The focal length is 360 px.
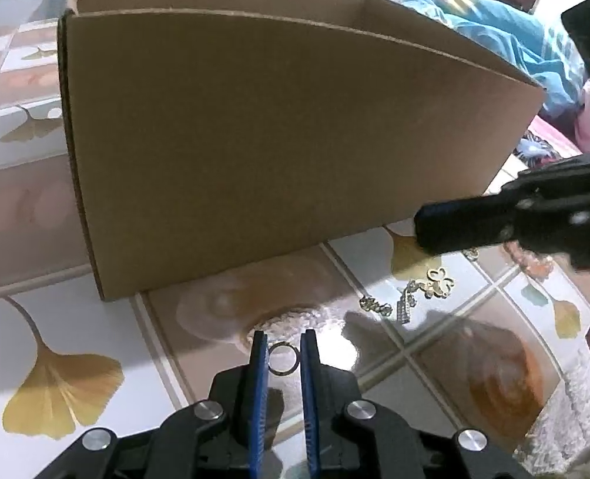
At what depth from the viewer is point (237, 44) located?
8.5cm

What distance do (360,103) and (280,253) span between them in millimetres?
84

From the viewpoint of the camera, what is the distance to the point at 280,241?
172 millimetres

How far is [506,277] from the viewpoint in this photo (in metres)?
0.223

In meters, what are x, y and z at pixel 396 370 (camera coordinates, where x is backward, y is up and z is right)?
(-0.152, -0.059, 0.046)

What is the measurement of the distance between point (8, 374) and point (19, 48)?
437mm

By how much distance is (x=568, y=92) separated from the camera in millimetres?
554

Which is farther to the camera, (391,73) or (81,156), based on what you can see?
(391,73)

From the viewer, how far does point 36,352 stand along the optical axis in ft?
0.360

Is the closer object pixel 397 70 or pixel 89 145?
pixel 89 145

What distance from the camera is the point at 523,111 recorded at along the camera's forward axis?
0.682ft

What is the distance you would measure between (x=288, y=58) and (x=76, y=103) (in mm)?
60

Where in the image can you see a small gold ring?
(284, 357)

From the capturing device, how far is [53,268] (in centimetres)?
13.8

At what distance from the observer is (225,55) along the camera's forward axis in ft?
0.284

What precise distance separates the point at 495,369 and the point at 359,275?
9.3 centimetres

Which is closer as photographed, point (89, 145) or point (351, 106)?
point (89, 145)

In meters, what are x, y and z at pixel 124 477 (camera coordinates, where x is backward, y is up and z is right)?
(-0.058, -0.051, -0.036)
